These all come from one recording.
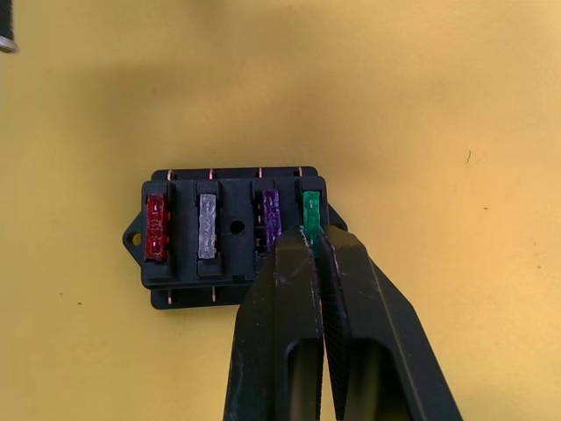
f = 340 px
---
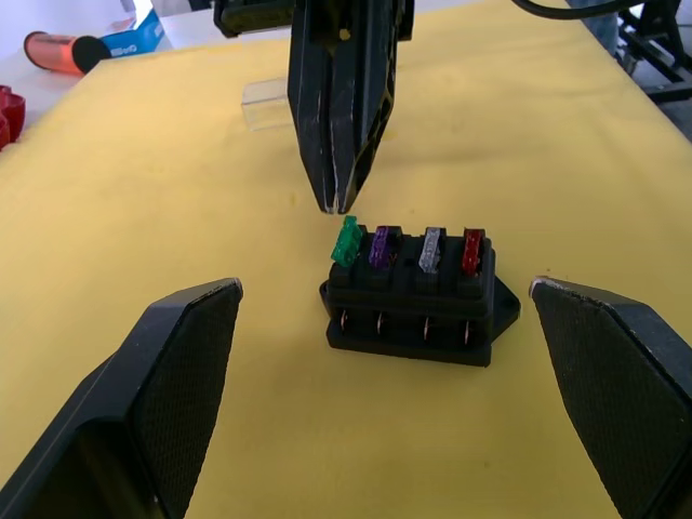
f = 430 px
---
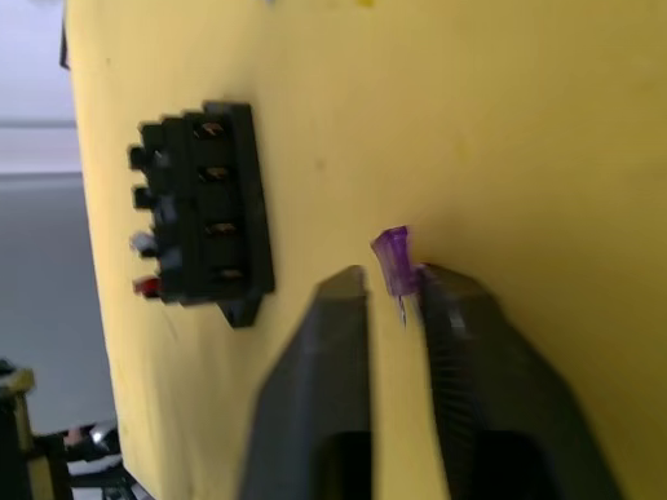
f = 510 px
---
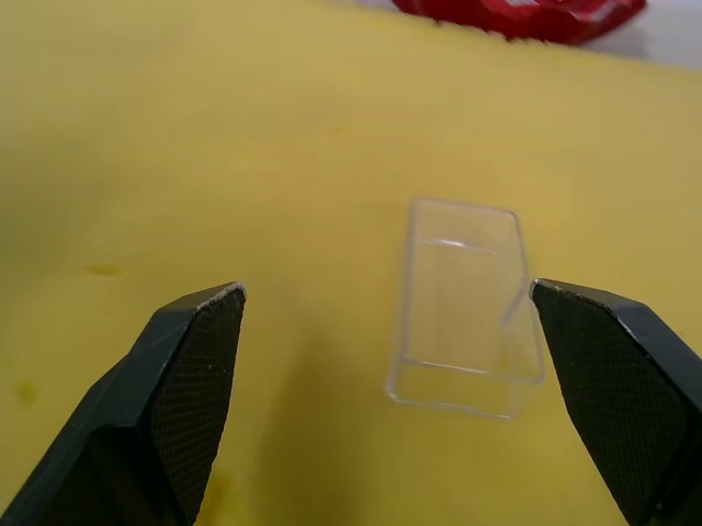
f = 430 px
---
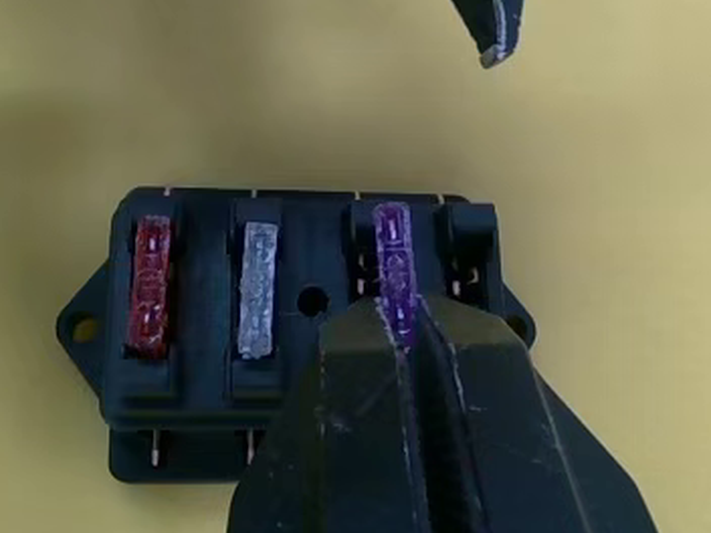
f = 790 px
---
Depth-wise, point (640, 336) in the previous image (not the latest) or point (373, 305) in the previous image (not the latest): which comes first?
Point (640, 336) in the previous image (not the latest).
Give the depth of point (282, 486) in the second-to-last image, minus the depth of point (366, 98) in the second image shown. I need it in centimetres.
-4.3 cm.
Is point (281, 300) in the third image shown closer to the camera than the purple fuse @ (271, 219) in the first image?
No.
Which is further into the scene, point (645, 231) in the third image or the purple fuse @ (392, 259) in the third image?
The purple fuse @ (392, 259) in the third image.
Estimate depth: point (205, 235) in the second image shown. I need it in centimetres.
About 24.4 cm.
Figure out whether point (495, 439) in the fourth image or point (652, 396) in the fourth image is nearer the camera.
Point (652, 396) in the fourth image.
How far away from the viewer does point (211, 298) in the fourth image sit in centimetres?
About 8.3 cm.
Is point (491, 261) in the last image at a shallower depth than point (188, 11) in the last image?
Yes.
